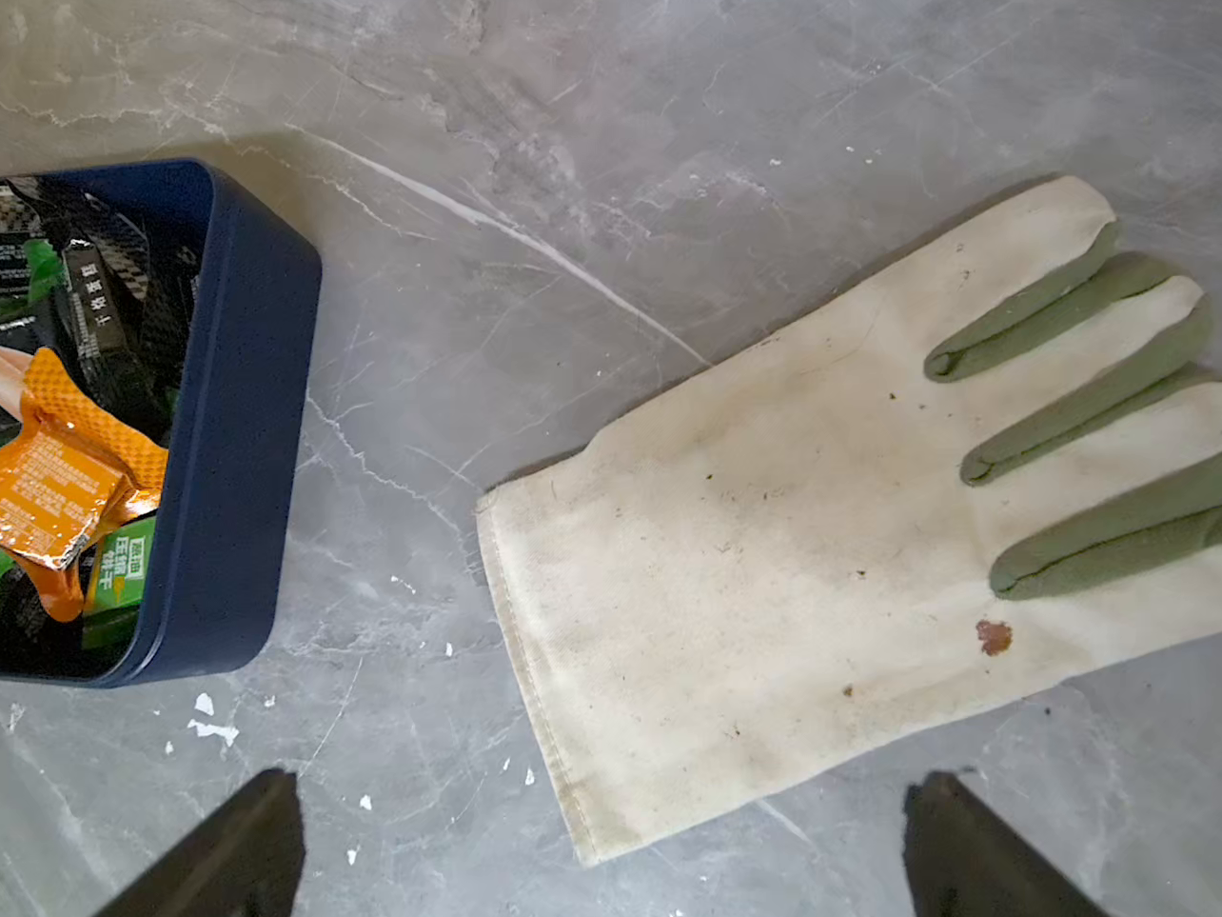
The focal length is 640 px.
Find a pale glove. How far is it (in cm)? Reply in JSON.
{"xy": [844, 508], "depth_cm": 22.2}
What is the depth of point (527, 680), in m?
0.232
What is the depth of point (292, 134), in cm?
32.3
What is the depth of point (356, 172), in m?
0.309
